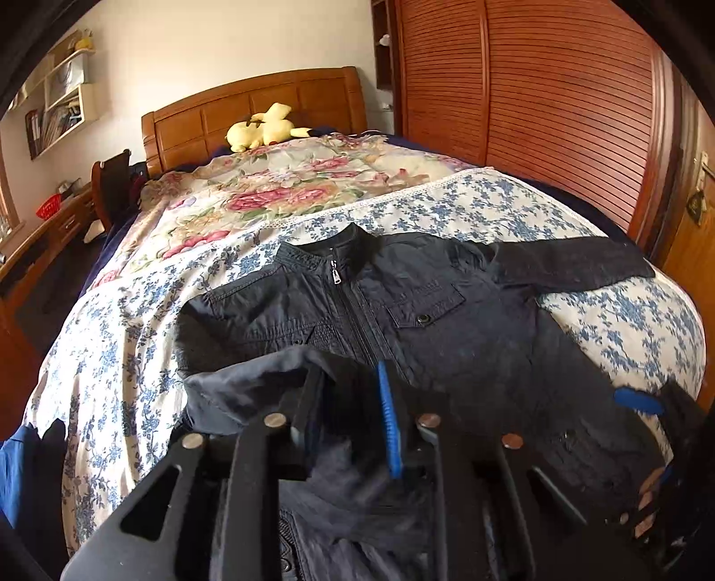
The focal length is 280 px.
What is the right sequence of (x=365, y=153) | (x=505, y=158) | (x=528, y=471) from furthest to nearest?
(x=365, y=153) > (x=505, y=158) > (x=528, y=471)

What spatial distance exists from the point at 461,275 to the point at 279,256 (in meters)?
0.32

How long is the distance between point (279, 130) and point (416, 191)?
1039 mm

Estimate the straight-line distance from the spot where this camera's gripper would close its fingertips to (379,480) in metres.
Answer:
0.14

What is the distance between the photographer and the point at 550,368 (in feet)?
0.88

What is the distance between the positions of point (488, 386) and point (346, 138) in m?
1.51

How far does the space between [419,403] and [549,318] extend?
34.8 centimetres

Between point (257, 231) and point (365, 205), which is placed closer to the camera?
point (257, 231)

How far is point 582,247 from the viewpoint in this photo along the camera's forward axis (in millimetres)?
420

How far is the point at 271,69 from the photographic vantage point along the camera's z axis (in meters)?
1.23

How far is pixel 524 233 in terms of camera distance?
1.694 feet

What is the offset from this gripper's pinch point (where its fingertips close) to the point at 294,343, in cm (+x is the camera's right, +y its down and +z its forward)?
(-8.0, 2.7, 22.3)

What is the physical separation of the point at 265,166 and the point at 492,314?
1.23 m

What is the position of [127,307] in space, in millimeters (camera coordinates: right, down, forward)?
(-477, 22, 429)

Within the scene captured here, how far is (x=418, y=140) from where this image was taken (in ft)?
4.36

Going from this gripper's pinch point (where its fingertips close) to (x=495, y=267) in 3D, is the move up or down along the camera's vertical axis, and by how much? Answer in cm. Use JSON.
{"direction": "up", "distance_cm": 8.1}

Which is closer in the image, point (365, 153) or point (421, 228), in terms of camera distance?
point (421, 228)

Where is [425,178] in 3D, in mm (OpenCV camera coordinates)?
(215, -363, 770)

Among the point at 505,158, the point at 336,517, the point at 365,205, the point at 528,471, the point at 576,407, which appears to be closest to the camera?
the point at 528,471

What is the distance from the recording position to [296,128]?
4.699 feet

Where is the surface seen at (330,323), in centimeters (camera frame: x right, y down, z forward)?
(-3.4, 3.6, 37.7)

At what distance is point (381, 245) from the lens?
49.0cm

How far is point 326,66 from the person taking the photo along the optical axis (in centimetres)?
133.8

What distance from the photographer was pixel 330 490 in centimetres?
19.7

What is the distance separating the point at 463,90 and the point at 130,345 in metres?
1.38

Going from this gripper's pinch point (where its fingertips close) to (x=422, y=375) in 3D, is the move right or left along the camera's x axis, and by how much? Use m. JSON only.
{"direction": "right", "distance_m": 0.077}

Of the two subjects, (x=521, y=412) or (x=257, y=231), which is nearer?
(x=521, y=412)
